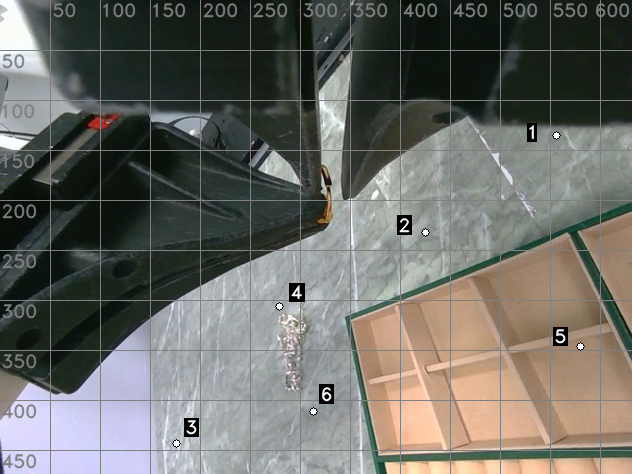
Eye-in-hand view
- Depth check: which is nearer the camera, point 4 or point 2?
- point 2
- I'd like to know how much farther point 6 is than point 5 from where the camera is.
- around 13.8 centimeters
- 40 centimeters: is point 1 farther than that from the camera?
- no
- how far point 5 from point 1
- around 10.4 centimeters
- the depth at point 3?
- around 51.0 centimeters
